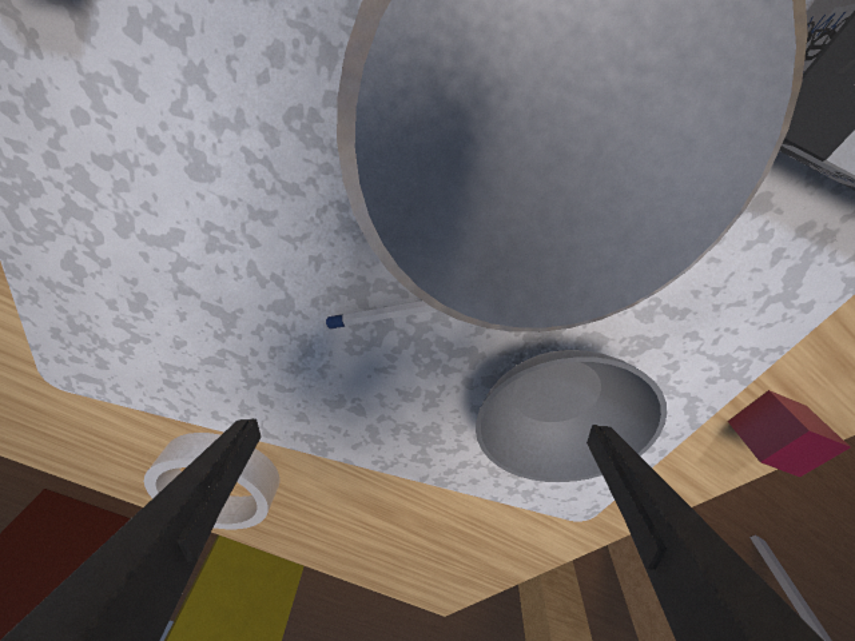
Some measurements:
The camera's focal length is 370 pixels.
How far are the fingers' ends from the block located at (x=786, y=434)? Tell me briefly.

Around 23.1 cm to the block located at (x=786, y=434).

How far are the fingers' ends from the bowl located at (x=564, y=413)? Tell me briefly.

Around 16.5 cm to the bowl.

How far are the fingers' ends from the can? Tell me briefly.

Around 7.8 cm to the can.

